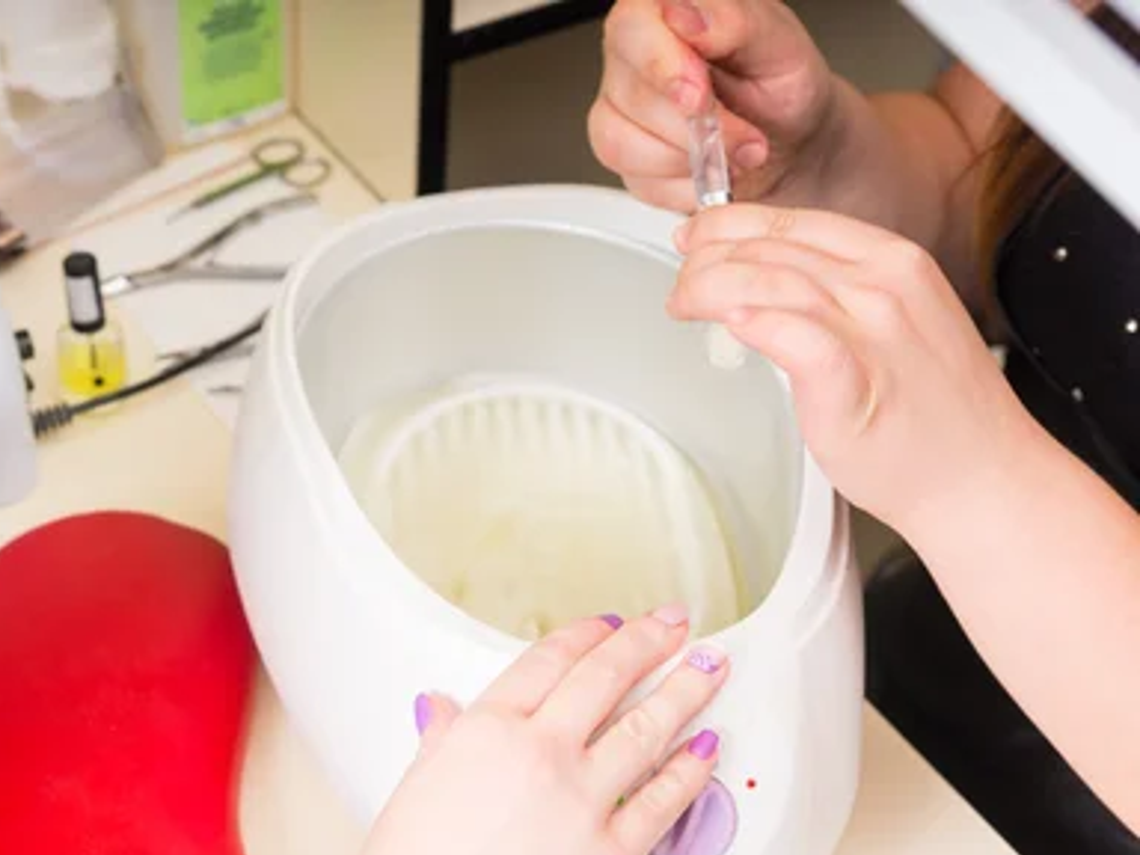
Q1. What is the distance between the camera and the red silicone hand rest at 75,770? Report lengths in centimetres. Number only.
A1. 106

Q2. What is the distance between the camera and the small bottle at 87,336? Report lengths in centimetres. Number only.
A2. 124

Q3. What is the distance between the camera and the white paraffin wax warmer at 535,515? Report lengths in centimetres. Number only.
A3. 110

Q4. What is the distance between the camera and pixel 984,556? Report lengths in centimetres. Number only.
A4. 93

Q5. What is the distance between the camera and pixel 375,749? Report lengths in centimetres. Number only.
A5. 99

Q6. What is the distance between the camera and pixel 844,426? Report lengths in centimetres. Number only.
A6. 91

